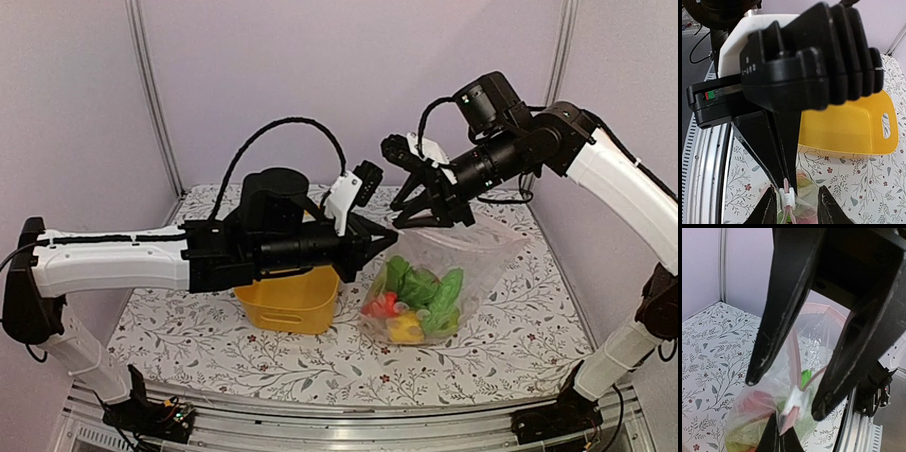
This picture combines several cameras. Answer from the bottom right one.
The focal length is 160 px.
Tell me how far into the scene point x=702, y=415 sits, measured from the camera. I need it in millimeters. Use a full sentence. Point x=702, y=415 is at a depth of 323 mm.
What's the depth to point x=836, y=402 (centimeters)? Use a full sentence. The range from the camera to point x=836, y=402 is 6.3 cm.
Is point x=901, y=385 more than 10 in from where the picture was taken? Yes.
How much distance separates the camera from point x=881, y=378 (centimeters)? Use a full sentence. The depth of point x=881, y=378 is 38.9 cm.
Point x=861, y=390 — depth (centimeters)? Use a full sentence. The distance between the lens and point x=861, y=390 is 47.4 cm.
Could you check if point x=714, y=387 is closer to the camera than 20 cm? No.
